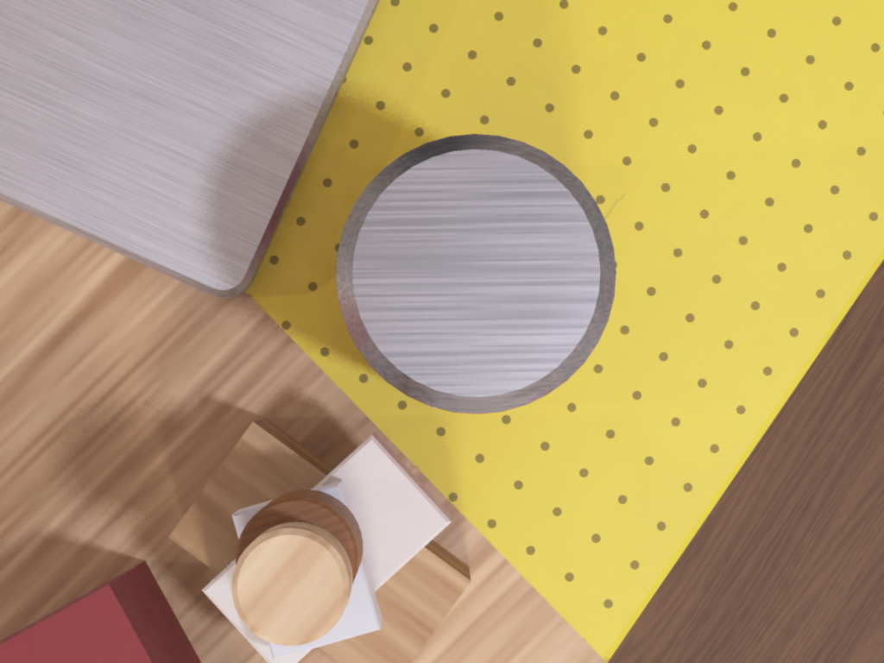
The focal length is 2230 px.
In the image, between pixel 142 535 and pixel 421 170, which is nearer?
pixel 421 170

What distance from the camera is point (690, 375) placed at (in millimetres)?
642

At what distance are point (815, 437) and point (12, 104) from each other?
2.609 feet

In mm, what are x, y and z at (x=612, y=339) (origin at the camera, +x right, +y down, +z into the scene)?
(49, 2, 643)

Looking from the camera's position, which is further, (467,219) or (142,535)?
(142,535)

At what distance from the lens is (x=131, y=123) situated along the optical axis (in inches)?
24.85

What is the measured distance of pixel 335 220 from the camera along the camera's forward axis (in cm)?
64.3

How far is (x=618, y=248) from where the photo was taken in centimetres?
64.3

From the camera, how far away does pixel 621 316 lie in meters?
0.643

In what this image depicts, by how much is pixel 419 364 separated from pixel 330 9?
0.496 feet

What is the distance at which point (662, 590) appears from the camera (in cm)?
133.4

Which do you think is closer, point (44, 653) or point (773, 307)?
point (44, 653)

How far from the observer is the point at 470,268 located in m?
0.521

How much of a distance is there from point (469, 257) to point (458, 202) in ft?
0.043

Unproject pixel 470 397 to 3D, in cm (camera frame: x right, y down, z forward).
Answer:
(0.7, 1.5, 52.1)

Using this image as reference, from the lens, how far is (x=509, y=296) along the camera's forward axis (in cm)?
52.1
